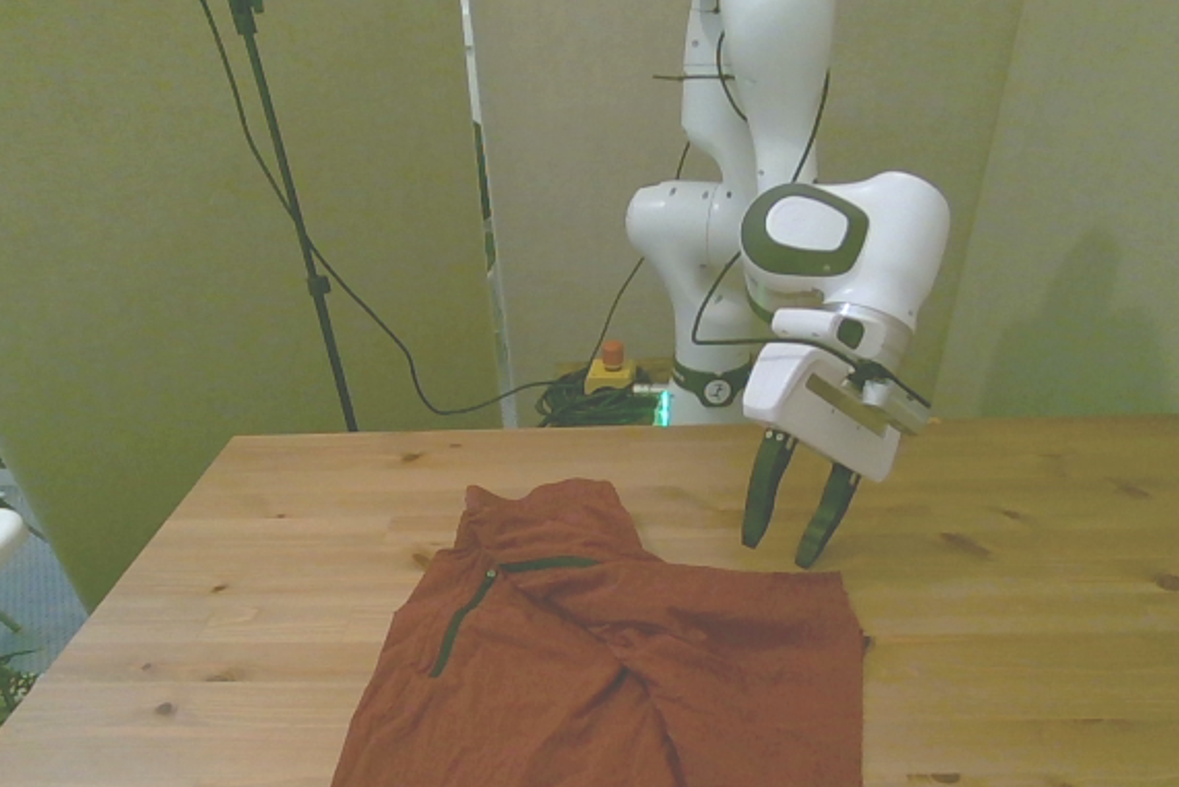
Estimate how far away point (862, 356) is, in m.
0.675
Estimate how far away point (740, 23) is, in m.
0.739
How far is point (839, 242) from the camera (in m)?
0.683
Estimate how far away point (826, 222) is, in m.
0.685
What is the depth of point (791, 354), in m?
0.653
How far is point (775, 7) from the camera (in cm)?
72.3
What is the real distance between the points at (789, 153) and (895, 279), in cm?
22.0
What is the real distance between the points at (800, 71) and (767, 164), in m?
0.090
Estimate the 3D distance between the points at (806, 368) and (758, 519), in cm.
13.2
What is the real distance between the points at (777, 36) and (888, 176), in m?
0.171
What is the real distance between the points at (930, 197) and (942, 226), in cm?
2.7
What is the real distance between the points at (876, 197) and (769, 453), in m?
0.241
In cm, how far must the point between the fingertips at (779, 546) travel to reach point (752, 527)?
4.8
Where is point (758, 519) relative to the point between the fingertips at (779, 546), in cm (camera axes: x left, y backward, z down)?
2.6, 3.6, -2.6
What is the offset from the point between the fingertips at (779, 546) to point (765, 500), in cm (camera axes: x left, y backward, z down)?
2.1, 3.9, -4.2
